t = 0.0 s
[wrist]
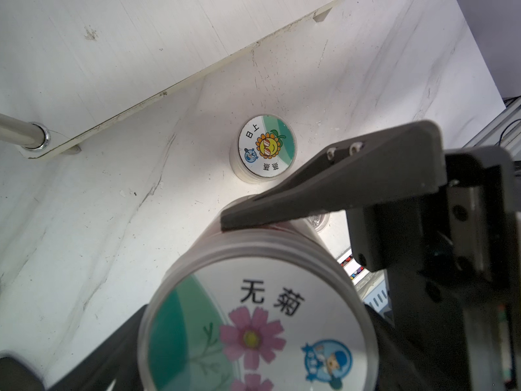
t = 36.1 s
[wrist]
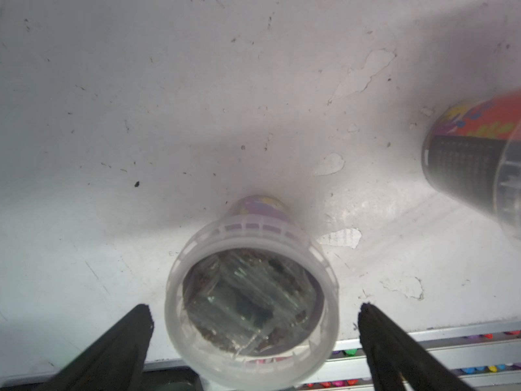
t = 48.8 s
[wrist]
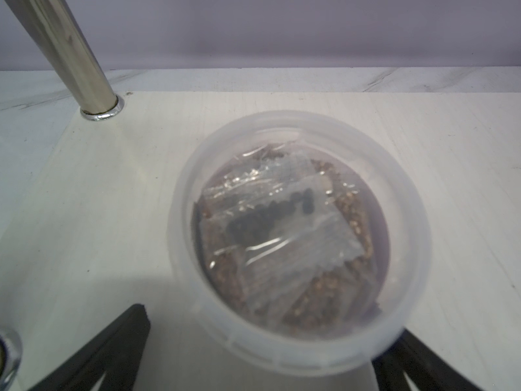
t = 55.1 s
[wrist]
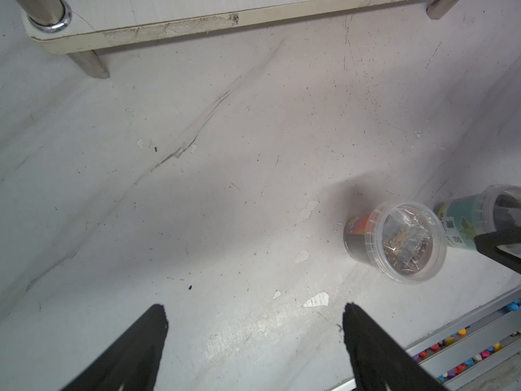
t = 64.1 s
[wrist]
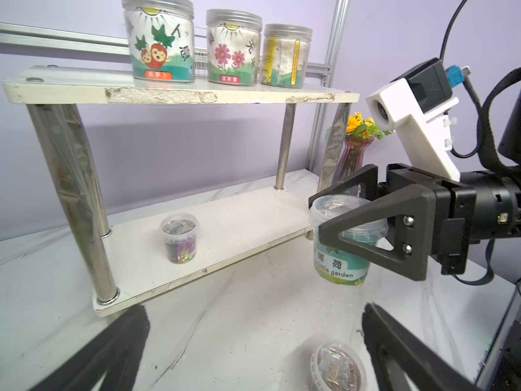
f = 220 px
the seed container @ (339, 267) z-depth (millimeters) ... 201
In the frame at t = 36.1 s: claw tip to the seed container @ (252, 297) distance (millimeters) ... 14
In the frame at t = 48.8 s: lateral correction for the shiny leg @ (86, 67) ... left
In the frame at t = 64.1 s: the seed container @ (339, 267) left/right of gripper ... right
